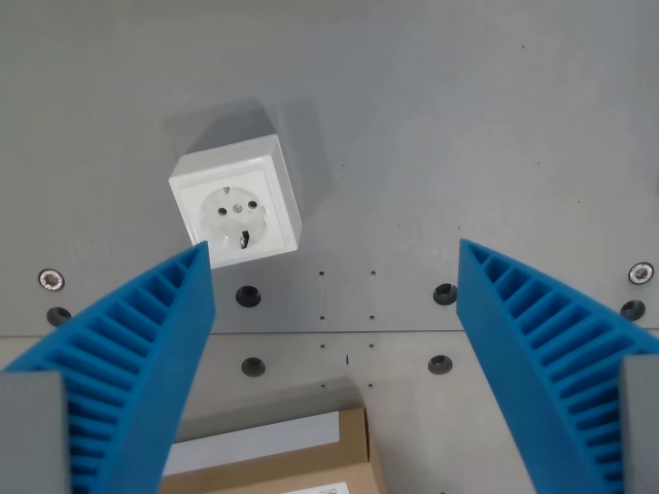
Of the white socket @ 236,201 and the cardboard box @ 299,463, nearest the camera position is the white socket.
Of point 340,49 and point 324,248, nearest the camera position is point 340,49.
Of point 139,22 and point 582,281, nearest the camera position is point 139,22.
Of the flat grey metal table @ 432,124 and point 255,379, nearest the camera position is the flat grey metal table @ 432,124.
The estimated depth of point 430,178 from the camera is 405 mm.
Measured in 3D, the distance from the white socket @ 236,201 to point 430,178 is 127 mm.
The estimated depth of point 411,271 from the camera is 435 mm.
